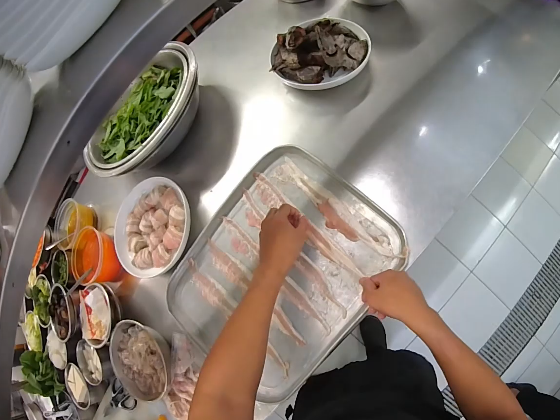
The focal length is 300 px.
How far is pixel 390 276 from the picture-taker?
0.45 meters

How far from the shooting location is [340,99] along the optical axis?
63.9 centimetres

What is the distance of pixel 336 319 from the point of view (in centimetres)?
52.9

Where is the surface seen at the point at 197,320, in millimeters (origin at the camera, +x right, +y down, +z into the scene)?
(-189, 230, 605)

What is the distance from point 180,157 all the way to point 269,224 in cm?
36.3

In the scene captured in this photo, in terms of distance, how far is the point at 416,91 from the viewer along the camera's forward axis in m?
0.59

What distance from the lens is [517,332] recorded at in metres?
1.04

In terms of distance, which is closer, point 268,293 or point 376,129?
point 268,293

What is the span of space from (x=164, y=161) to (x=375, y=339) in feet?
3.46

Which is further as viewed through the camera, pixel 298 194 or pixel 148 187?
pixel 148 187

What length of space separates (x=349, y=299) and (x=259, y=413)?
1.036ft

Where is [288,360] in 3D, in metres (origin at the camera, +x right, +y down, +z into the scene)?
(0.009, 0.290, 0.530)

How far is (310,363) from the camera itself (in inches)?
20.37

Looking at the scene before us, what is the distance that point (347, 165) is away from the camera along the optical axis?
59.9 cm

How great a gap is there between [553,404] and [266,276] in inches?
58.36

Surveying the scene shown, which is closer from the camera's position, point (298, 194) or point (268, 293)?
point (268, 293)

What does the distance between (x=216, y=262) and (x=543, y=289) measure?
1534 mm

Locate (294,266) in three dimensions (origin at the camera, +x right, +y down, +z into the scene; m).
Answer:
(0.028, 0.108, 0.571)

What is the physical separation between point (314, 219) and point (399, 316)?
260 millimetres

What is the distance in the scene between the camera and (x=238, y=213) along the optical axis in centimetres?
63.2

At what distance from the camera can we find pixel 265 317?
404 mm

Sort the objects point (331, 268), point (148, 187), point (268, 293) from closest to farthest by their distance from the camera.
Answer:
point (268, 293) → point (331, 268) → point (148, 187)

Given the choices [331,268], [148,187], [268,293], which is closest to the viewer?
[268,293]
